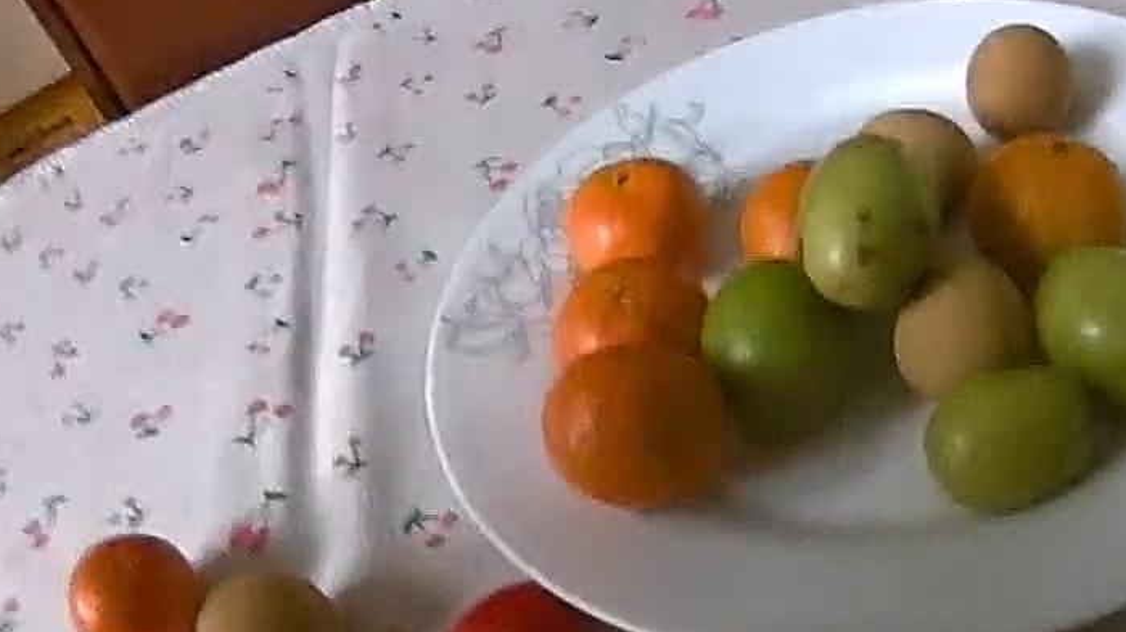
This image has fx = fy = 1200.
Mirror this picture across its horizontal midline: is the white plate @ x=827, y=555 now left or right of centre?
Answer: Right.
With y growing downward, would a filter keeping objects whose y is smaller than the y of the tangerine @ x=631, y=301 keep the small orange fruit @ x=631, y=425?
Answer: No.
